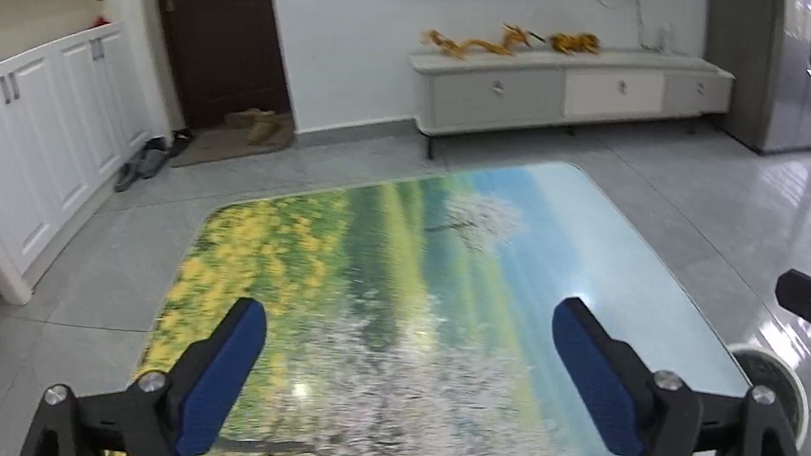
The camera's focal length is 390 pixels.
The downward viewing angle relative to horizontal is 36 degrees.
